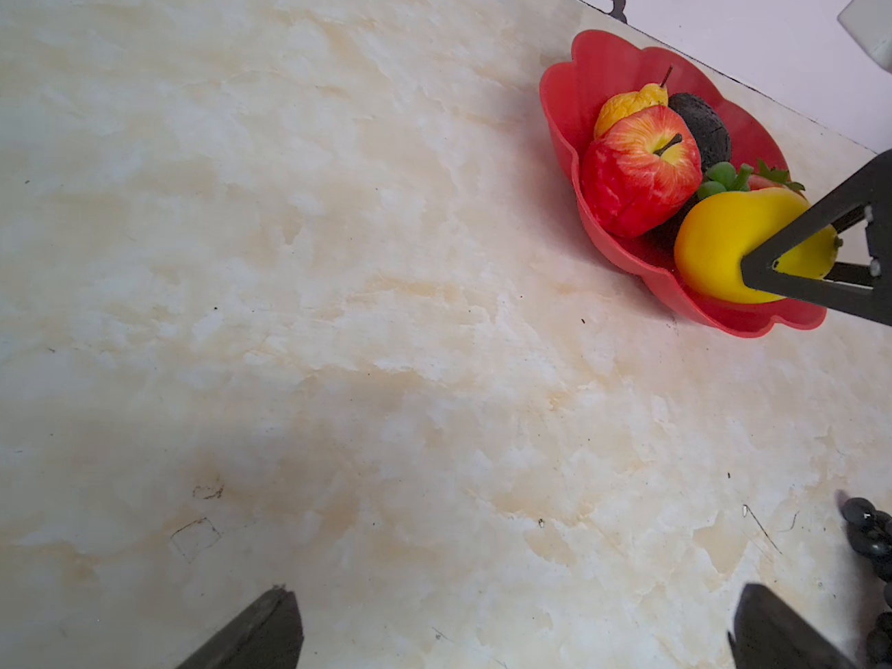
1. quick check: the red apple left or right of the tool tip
right
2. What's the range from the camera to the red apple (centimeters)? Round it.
27
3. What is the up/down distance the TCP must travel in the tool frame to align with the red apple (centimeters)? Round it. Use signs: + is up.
6
